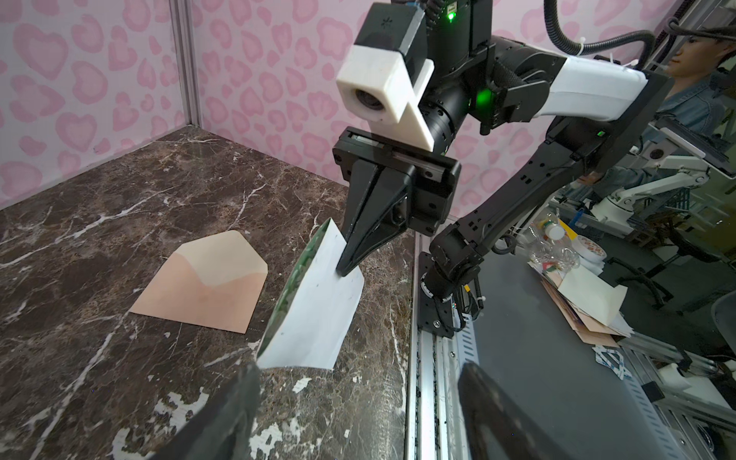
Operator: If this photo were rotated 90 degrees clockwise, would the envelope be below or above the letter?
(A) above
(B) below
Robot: A
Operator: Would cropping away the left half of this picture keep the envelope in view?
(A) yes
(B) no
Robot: B
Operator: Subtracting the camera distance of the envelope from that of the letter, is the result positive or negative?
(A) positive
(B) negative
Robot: B
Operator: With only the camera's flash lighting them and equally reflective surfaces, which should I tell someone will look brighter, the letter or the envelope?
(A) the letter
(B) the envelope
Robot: A
